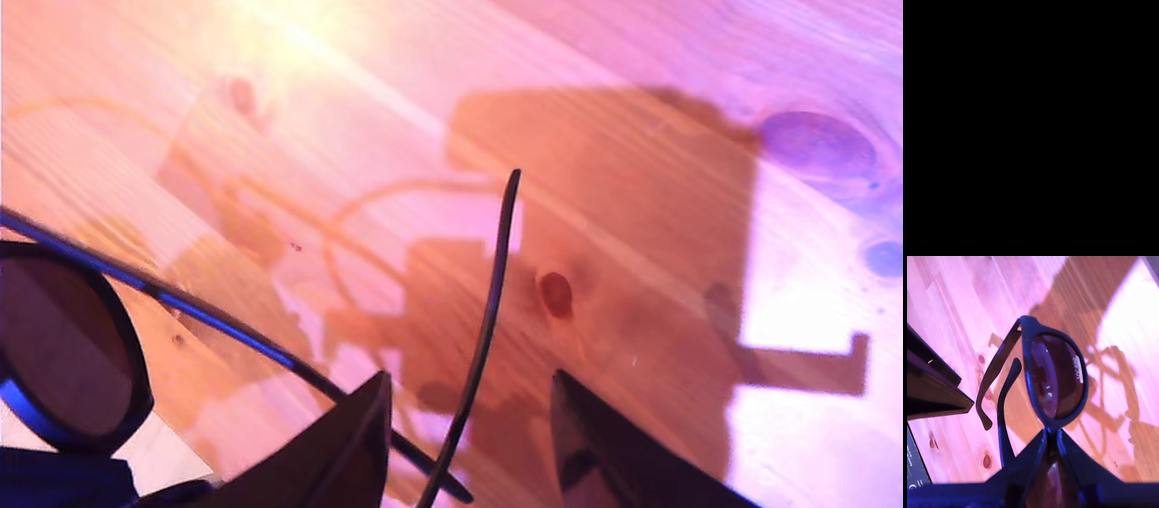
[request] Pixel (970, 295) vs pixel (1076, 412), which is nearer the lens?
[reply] pixel (1076, 412)
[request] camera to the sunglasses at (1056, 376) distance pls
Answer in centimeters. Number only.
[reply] 14.4
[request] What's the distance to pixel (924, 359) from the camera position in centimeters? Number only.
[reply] 18.1
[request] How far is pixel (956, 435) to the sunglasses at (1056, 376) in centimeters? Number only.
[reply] 30.3
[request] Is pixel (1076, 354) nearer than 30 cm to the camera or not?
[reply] Yes.
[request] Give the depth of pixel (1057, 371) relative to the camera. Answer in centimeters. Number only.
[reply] 14.5
